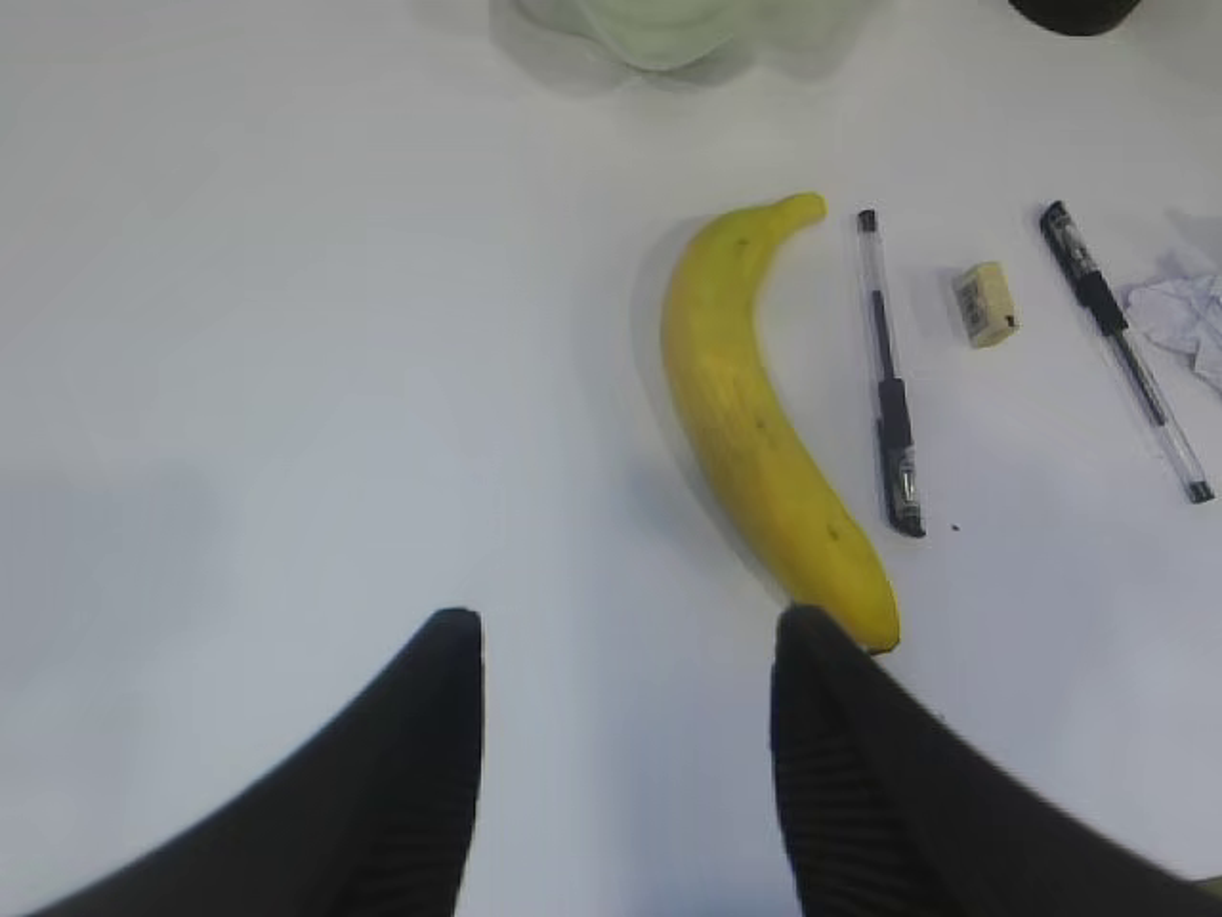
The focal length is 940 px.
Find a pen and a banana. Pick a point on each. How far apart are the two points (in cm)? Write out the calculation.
Pen: at (1058, 228), depth ≈ 44.1 cm
Banana: at (770, 486), depth ≈ 35.0 cm
Difference across the image ≈ 18.8 cm
Depth difference = 44.1 - 35.0 = 9.1 cm
Distance = sqrt(difference across the image^2 + depth difference^2) = sqrt(18.8^2 + 9.1^2) = 20.9 cm
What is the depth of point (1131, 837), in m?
0.368
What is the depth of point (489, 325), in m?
0.393
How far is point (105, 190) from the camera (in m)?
0.387
